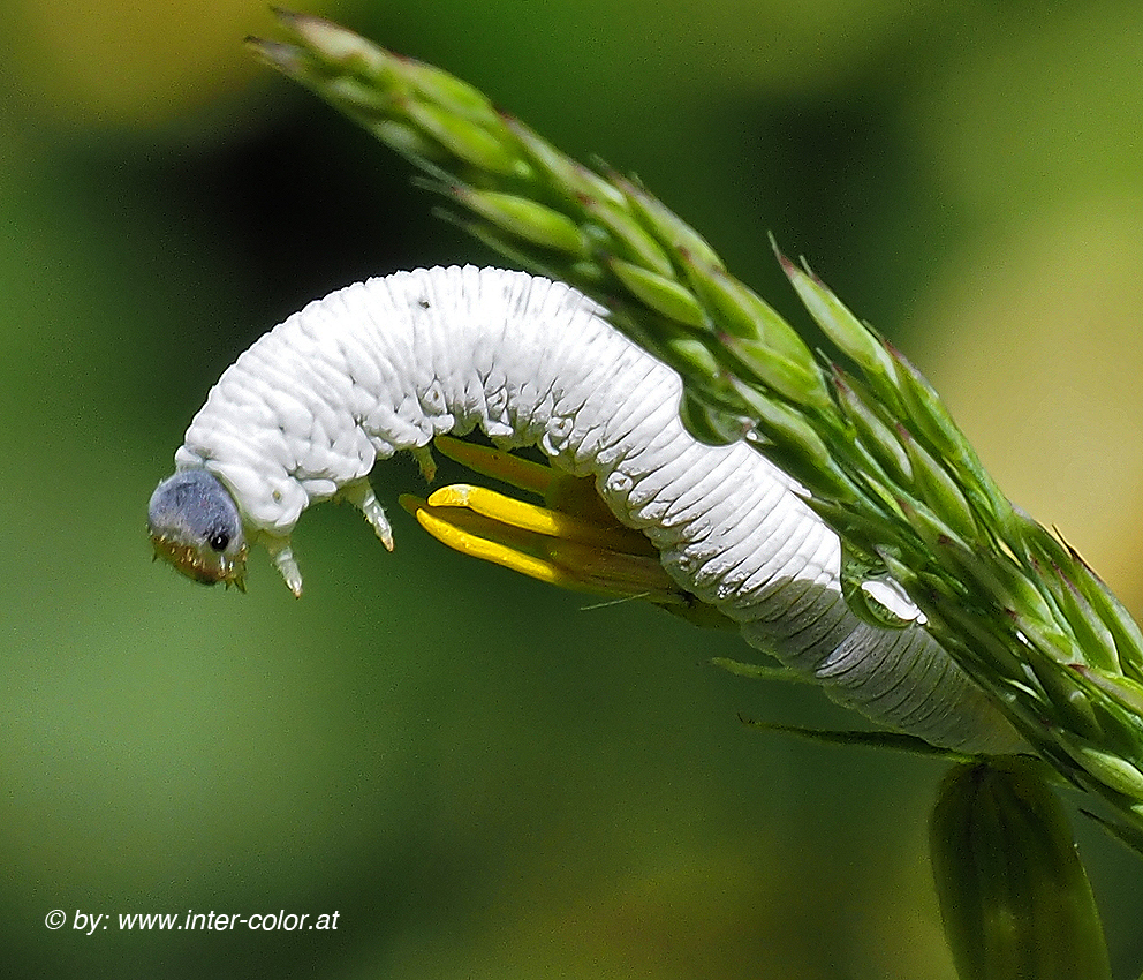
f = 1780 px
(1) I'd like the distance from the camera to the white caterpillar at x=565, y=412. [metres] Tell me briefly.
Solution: The distance between the lens and the white caterpillar at x=565, y=412 is 0.037 m.
